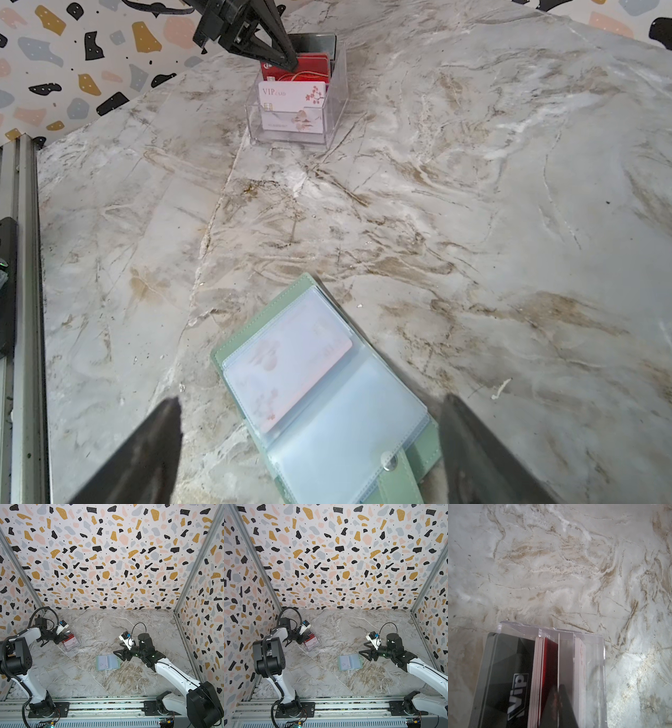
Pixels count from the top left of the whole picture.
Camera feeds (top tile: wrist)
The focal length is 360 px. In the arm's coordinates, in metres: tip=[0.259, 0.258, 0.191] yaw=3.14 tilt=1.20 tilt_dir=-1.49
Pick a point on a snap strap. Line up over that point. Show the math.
Snap strap: at (395, 481)
Where the gripper would land: (363, 489)
Offset right in the image ≈ 0.020 m
Offset up in the image ≈ 0.003 m
Image right, in the arm's axes = (cos(yaw), sin(yaw)) = (cos(3.14), sin(3.14)) = (-1.000, 0.002)
Image up, in the arm's axes = (-sin(yaw), cos(yaw)) = (-0.002, -1.000)
Move = offset right · image right + offset up · image up = 0.020 · (-1.000, 0.002) + 0.003 · (-0.002, -1.000) = (-0.020, -0.003) m
Target = tip + move = (0.259, 0.258) + (-0.020, -0.003) = (0.239, 0.255) m
Distance to move = √((-0.020)² + (-0.003)²) = 0.02022 m
Lined up before the move (within 0.02 m)? 0.02022 ≥ 0.02, so no
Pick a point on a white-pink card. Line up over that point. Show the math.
White-pink card: at (293, 357)
Where the gripper would land: (363, 489)
Offset right in the image ≈ -0.045 m
Offset up in the image ≈ 0.078 m
Image right, in the arm's axes = (cos(yaw), sin(yaw)) = (cos(3.14), sin(3.14)) = (-1.000, 0.002)
Image up, in the arm's axes = (-sin(yaw), cos(yaw)) = (-0.002, -1.000)
Move = offset right · image right + offset up · image up = -0.045 · (-1.000, 0.002) + 0.078 · (-0.002, -1.000) = (0.045, -0.078) m
Target = tip + move = (0.259, 0.258) + (0.045, -0.078) = (0.304, 0.180) m
Distance to move = √(0.045² + (-0.078)²) = 0.090 m
Lined up before the move (within 0.02 m)? 0.090 ≥ 0.02, so no
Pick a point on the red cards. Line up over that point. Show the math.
Red cards: at (313, 65)
Where the gripper would land: (363, 489)
Offset right in the image ≈ -0.013 m
Offset up in the image ≈ 0.374 m
Image right, in the arm's axes = (cos(yaw), sin(yaw)) = (cos(3.14), sin(3.14)) = (-1.000, 0.002)
Image up, in the arm's axes = (-sin(yaw), cos(yaw)) = (-0.002, -1.000)
Move = offset right · image right + offset up · image up = -0.013 · (-1.000, 0.002) + 0.374 · (-0.002, -1.000) = (0.012, -0.374) m
Target = tip + move = (0.259, 0.258) + (0.012, -0.374) = (0.271, -0.116) m
Distance to move = √(0.012² + (-0.374)²) = 0.374 m
Lined up before the move (within 0.02 m)? 0.374 ≥ 0.02, so no
